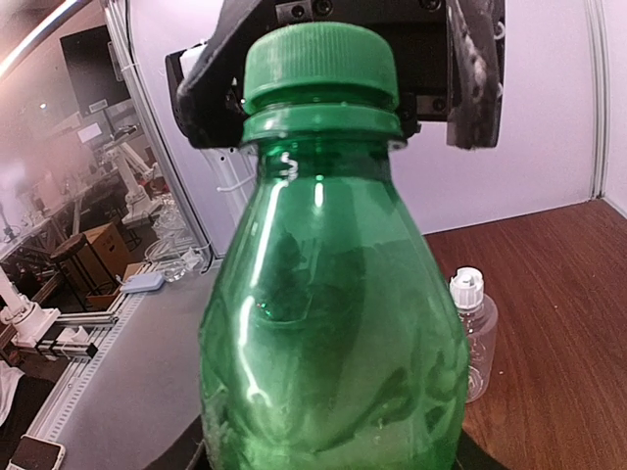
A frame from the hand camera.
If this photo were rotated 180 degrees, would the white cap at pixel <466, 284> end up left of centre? Yes
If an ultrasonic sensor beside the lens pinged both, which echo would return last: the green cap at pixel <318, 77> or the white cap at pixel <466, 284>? The white cap
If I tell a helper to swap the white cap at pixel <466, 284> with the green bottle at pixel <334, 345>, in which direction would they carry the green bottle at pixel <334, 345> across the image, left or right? Right
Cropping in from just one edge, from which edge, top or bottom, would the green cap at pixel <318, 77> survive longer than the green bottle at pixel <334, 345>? Bottom
